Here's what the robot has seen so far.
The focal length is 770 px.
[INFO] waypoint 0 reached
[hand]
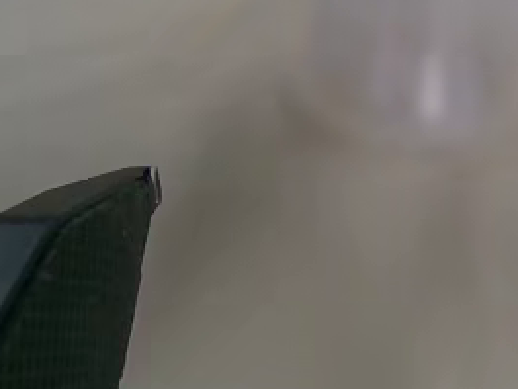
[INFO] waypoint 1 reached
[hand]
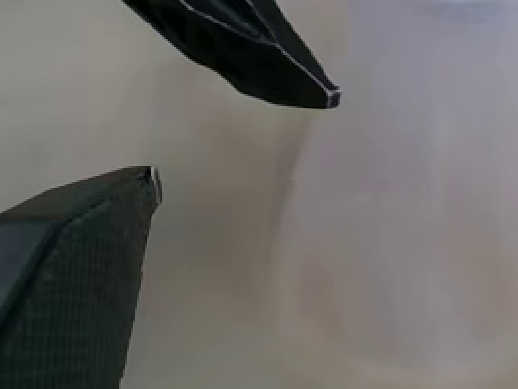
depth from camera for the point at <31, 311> 7.0 cm
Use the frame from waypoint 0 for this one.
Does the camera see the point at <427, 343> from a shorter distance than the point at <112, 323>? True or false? False
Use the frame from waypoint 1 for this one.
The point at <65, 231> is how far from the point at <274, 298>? 17.8 cm
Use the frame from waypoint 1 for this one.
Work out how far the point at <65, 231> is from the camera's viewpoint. 7.7 cm
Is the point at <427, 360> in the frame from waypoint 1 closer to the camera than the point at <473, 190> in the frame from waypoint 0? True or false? True
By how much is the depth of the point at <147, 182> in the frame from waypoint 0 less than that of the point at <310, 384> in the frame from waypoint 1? 12.3 cm
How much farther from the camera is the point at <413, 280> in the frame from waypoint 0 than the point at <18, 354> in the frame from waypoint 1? 17.3 cm
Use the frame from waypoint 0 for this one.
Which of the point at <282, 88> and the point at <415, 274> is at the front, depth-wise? The point at <415, 274>
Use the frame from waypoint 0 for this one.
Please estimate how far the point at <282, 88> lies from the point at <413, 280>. 10.7 cm
